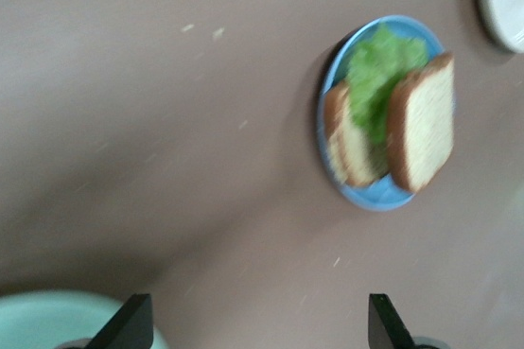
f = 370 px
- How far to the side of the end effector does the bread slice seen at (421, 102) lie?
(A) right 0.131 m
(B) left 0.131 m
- A
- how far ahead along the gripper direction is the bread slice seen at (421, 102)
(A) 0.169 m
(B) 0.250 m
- A
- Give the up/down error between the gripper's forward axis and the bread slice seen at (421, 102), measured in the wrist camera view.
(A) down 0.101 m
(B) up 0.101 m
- B
